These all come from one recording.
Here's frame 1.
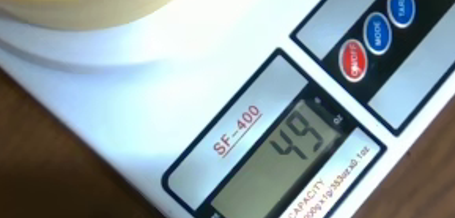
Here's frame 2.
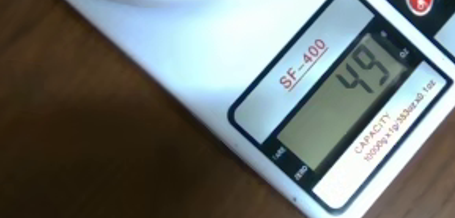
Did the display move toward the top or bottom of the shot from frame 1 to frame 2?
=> Top.
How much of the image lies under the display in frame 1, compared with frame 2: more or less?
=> Less.
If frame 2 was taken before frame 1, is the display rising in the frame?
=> No.
